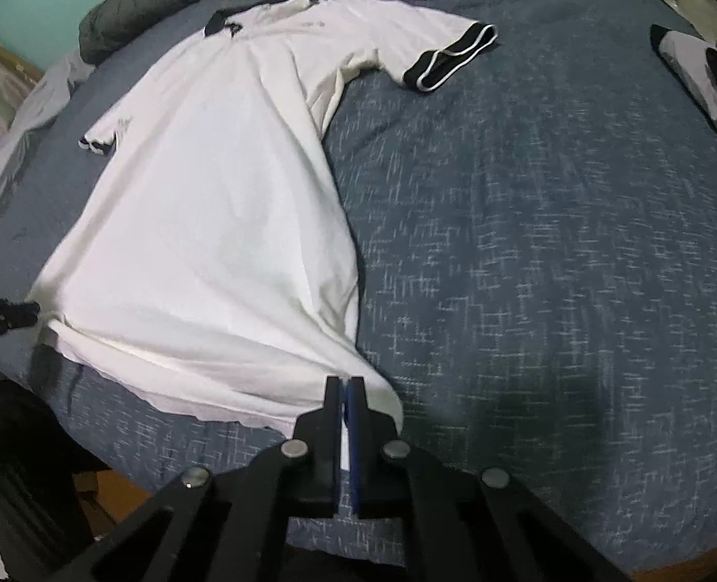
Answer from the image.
distance from camera to pixel (594,242) (cm):
16
distance pixel (180,219) to pixel (549,314) (cm):
29
farther target (pixel (549,314), pixel (501,166)):
pixel (501,166)
